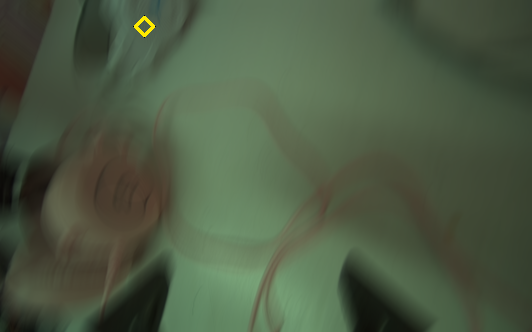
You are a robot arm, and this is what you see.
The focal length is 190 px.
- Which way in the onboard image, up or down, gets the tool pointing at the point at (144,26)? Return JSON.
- {"answer": "up"}
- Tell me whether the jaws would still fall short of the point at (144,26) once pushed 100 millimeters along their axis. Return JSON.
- {"answer": true}
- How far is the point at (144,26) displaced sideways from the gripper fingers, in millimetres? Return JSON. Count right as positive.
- {"right_mm": -127}
